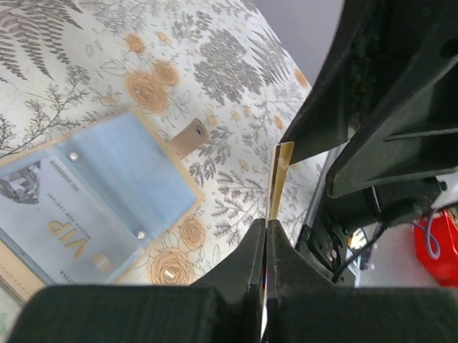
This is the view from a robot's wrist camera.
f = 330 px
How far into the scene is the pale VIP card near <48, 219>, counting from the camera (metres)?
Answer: 0.204 m
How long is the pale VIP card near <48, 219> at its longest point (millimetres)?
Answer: 88 mm
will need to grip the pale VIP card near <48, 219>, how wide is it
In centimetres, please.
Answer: 5.4 cm
